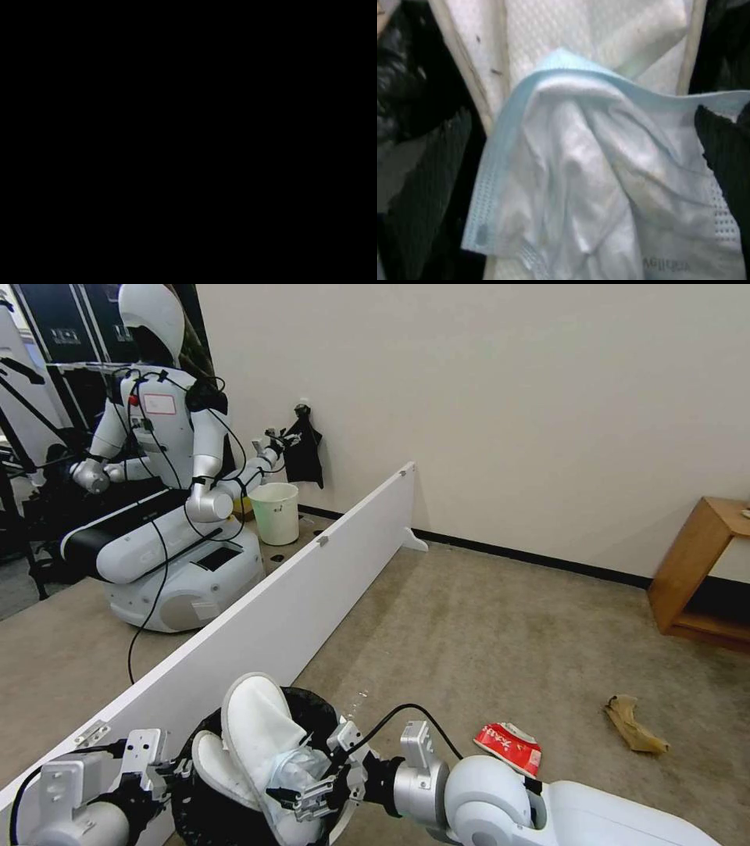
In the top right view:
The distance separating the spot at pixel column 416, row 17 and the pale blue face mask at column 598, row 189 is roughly 168 millimeters.
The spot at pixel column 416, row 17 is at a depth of 202 millimeters.
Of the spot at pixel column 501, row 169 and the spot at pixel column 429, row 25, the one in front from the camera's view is the spot at pixel column 501, row 169.
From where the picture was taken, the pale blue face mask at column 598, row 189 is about 128 millimeters away.
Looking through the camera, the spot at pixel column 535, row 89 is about 129 millimeters away.
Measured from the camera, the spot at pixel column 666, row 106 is 132 millimeters away.
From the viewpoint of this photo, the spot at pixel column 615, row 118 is 134 millimeters away.
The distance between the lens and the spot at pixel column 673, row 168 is 134 millimeters.
